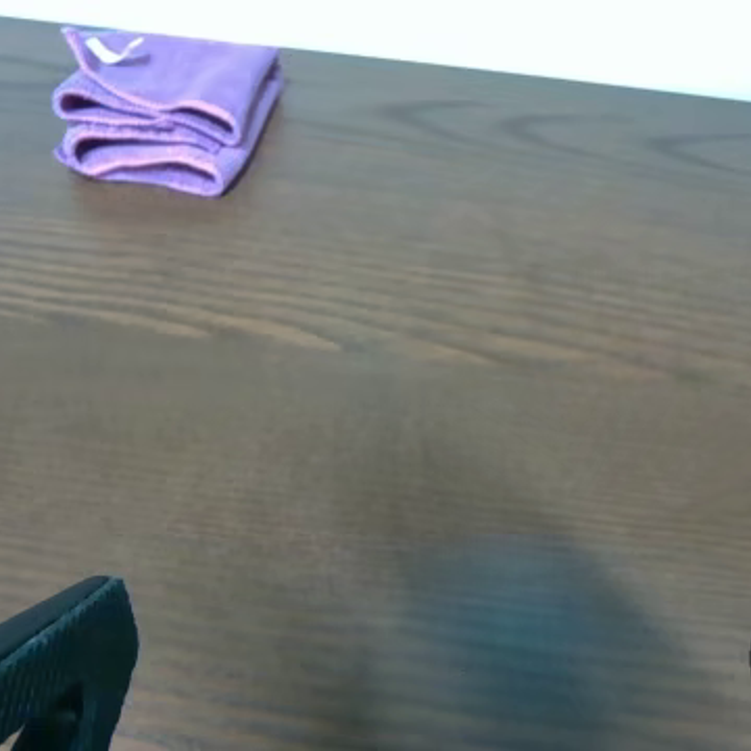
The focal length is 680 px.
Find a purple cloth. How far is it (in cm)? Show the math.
Pixel: (167, 111)
Edge pixels: (52, 100), (264, 124)
Span in pixels = √((264 − 52)² + (124 − 100)²) = 213 px
Real span ≈ 11.8 cm
Depth = focal length × real span ÷ span in pixels = 680 × 11.8 ÷ 213 = 37.7 cm
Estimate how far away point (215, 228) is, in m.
0.38
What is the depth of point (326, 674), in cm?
21.6
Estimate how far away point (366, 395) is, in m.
0.30
